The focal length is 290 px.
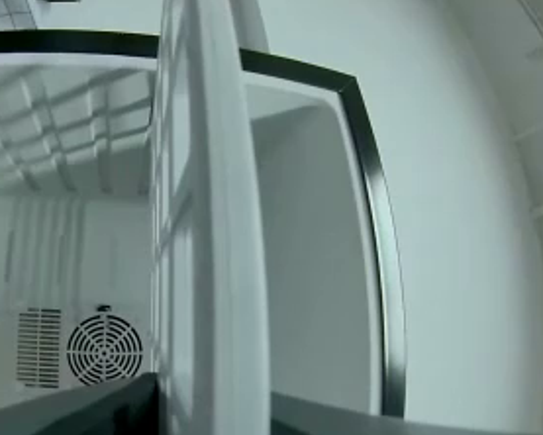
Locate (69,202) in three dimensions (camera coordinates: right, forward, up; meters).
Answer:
(-0.223, 0.281, 0.019)

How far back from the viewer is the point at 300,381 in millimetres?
205

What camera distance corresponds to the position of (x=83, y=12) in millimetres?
796

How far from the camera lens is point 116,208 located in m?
0.30

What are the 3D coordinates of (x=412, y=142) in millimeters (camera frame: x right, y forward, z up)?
(529, 1128, 273)

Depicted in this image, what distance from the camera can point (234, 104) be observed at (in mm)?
67

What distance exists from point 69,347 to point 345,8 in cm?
156.7

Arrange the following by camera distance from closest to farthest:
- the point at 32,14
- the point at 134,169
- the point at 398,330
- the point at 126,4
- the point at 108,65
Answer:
the point at 108,65 < the point at 398,330 < the point at 134,169 < the point at 32,14 < the point at 126,4

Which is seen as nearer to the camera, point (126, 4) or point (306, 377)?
point (306, 377)

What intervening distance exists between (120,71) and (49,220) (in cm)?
21.9

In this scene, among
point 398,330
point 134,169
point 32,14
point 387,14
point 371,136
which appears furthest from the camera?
point 387,14

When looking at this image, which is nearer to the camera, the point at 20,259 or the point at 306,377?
the point at 306,377

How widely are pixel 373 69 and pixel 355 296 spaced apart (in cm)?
121.3

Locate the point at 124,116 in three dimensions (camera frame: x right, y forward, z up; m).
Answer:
(-0.098, 0.185, 0.073)

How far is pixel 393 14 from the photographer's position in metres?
1.42

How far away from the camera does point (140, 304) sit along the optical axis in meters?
0.29

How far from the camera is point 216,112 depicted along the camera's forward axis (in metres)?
0.07

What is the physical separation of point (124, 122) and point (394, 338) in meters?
0.23

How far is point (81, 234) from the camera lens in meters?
0.28

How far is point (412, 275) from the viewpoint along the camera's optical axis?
0.95 meters

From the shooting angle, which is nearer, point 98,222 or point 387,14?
point 98,222

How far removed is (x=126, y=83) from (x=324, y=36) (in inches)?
45.81

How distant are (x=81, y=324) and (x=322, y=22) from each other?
4.318ft
